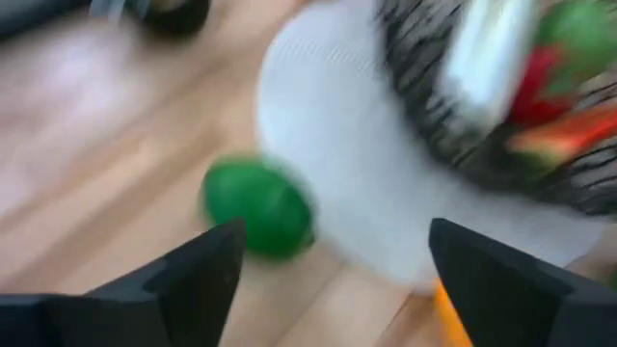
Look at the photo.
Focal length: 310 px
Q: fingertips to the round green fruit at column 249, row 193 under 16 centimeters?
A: Yes.
